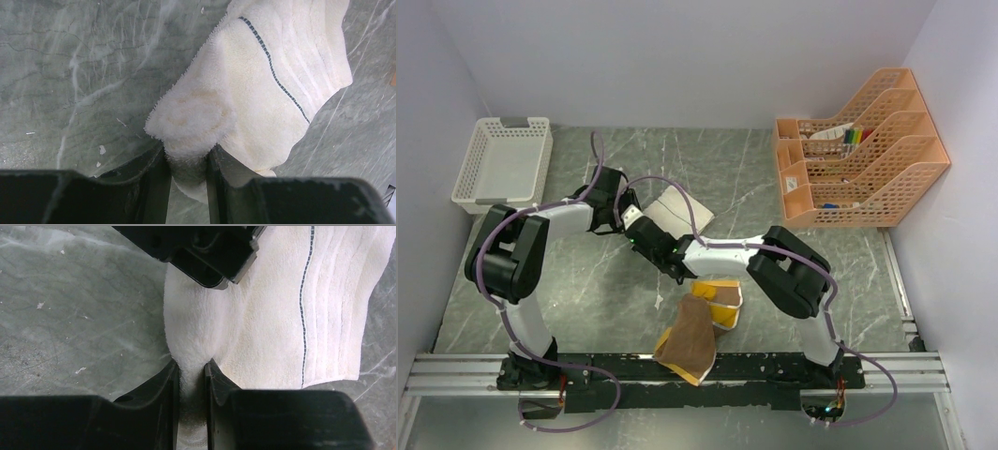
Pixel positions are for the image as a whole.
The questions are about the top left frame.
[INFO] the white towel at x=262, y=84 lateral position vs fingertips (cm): right: 5.7
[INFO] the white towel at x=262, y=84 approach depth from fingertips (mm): 40
